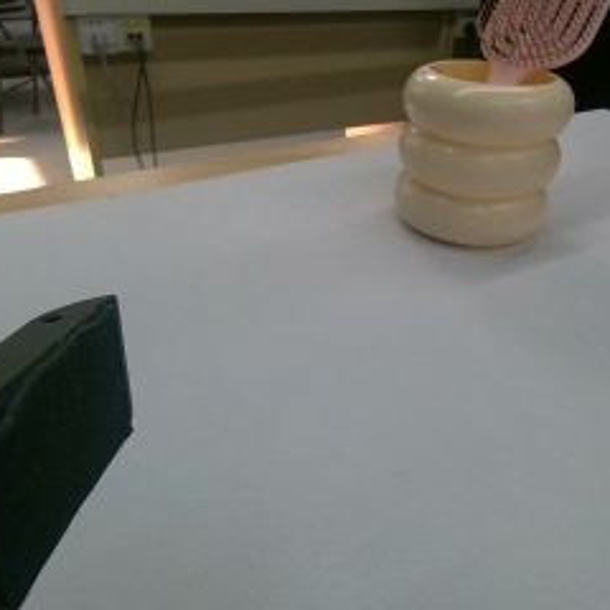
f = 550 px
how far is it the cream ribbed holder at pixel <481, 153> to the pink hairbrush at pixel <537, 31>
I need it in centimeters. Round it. 8 centimeters
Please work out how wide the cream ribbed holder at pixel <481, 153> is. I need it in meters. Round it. 0.10 meters
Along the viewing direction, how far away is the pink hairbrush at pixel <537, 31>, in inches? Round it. 13 inches
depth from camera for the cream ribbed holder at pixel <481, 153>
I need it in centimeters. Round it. 32 centimeters
